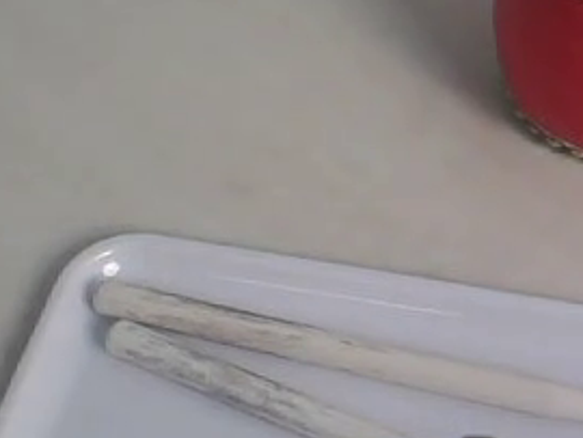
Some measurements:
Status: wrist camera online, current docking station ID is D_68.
camera to the spot at pixel [201, 281] distance pls
Answer in centimetres. Answer in JSON. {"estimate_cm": 45.7}
Give an estimate of the distance between the spot at pixel [419, 16] and the sticks at [365, 359]. Answer in centimetres. Answer in JSON. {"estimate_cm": 21.6}
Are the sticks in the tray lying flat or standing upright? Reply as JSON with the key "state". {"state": "lying flat"}
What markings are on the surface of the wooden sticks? They have dark, scuffed streaks and smudges over a pale surface.
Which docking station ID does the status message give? D_68
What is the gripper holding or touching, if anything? No gripper is visible in the photo, so nothing can be seen being held or touched.
Could you figure out which of the spot at pixel [476, 400] and the spot at pixel [258, 165] is farther away? Answer in JSON. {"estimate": "spot at pixel [258, 165]"}
In terms of distance from the camera, by what margin does the spot at pixel [61, 180] exceed the sticks at [365, 359], in centimetres? Answer in JSON. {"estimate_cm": 6.6}
